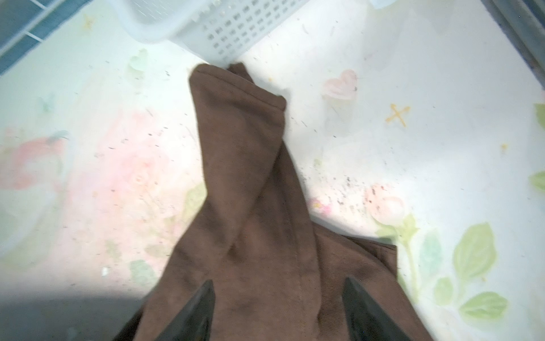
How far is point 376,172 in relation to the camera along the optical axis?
204mm

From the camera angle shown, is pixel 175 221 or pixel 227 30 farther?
pixel 175 221

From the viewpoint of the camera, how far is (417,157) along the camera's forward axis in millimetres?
197

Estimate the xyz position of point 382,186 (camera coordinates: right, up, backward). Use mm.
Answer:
(113, -11, -202)

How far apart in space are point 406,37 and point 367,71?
0.051 m

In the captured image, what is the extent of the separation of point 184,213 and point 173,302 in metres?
0.094

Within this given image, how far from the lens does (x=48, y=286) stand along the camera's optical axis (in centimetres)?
29.9

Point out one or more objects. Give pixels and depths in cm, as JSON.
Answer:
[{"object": "basket", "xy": [227, 29], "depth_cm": 20.2}]

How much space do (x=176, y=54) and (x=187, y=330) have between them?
0.319 meters

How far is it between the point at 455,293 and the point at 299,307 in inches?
5.81

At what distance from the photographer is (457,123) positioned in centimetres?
19.2

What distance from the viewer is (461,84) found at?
193mm

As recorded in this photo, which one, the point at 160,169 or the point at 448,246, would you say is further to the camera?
the point at 160,169

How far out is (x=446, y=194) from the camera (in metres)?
0.189

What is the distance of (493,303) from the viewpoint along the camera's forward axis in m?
0.174

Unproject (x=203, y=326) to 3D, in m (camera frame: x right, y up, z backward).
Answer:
(-0.030, -0.057, -0.078)

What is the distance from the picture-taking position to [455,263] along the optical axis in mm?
183

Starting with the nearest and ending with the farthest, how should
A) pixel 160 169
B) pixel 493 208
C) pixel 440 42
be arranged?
pixel 493 208 → pixel 440 42 → pixel 160 169
